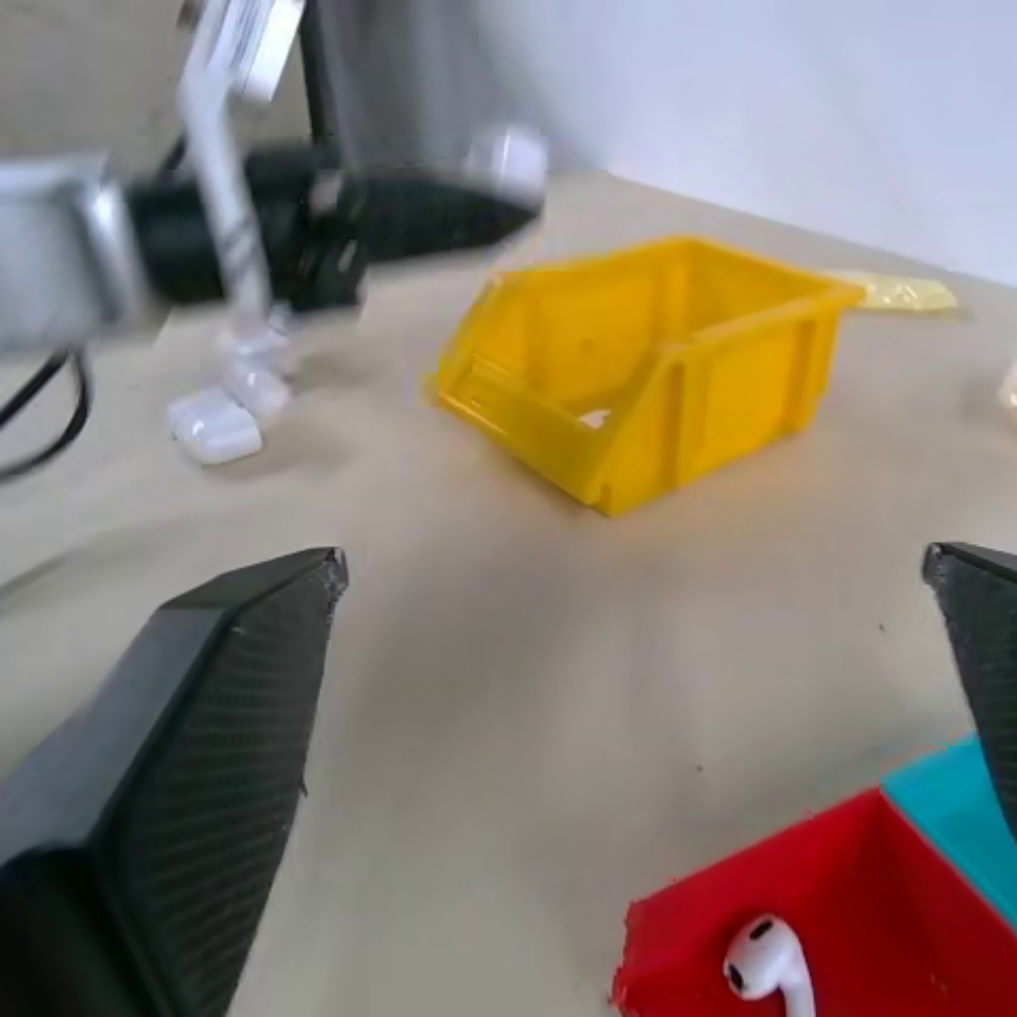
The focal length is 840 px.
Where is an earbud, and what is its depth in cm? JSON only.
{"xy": [765, 962], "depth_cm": 18.5}
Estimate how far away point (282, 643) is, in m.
0.08
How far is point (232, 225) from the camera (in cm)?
25.7
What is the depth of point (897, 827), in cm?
19.8
